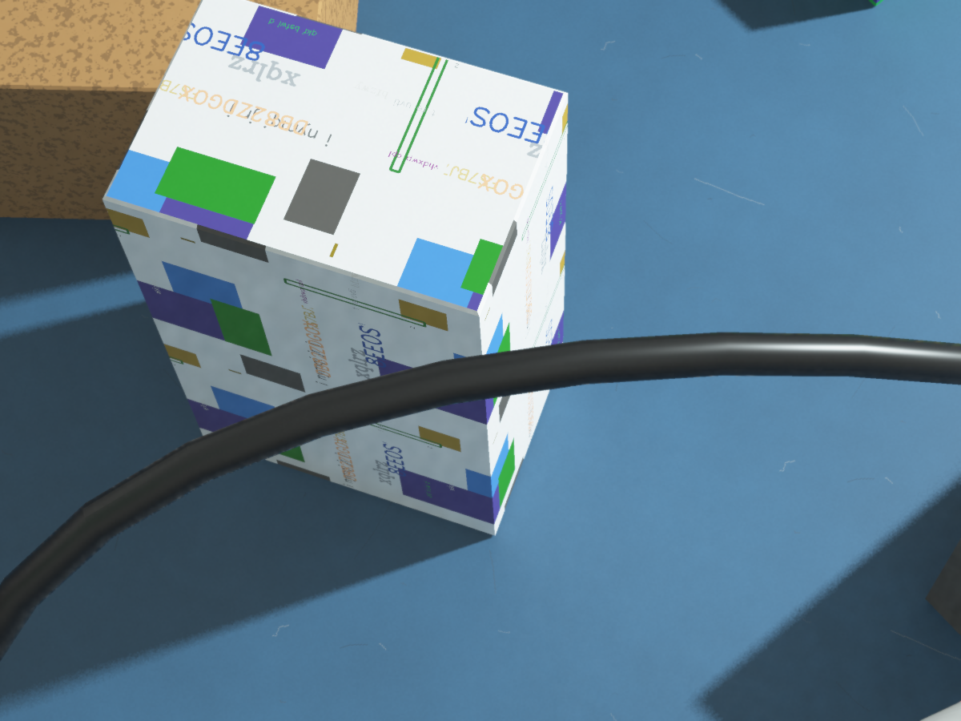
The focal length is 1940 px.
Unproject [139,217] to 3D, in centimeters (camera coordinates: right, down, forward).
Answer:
(-7.9, -3.3, 45.2)

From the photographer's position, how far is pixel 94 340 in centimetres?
60.2

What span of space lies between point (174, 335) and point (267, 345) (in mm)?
32

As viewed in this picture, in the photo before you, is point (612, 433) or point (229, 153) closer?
point (229, 153)

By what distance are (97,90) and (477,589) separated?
0.179 m

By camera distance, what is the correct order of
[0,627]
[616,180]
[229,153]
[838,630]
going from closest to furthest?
[0,627] → [229,153] → [838,630] → [616,180]

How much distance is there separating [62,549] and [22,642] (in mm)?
310

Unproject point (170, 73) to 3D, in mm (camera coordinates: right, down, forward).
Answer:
(-74, -69, 463)

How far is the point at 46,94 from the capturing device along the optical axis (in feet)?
1.807

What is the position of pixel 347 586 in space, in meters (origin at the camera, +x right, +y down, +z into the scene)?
(-0.039, 0.066, 0.566)

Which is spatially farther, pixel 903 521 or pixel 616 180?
pixel 616 180

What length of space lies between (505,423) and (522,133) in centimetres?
9.9

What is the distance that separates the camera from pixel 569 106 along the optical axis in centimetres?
63.1

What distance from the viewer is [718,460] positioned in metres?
0.579

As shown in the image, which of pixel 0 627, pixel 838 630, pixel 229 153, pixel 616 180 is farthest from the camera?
pixel 616 180

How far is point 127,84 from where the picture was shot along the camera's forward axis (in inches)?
21.55

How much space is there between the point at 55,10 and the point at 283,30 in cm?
12.0

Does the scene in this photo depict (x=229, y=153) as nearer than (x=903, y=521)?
Yes

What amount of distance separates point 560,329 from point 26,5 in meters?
0.181

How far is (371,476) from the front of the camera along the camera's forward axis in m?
0.562

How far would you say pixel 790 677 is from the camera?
551mm

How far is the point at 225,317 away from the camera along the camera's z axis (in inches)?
19.30

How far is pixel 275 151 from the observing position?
0.454 meters
